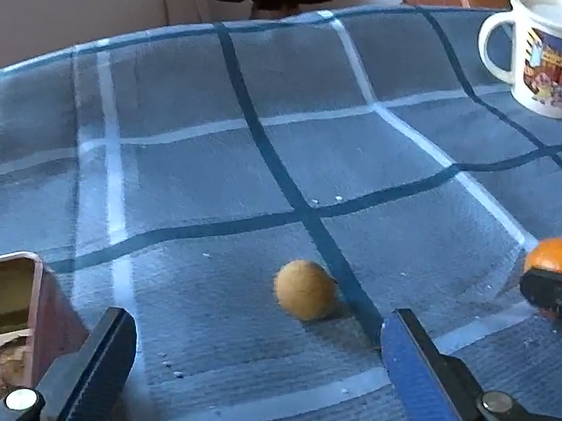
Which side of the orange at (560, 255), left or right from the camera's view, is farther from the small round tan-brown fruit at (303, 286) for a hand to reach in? Right
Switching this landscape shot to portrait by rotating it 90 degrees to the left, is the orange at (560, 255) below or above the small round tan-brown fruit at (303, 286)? Above
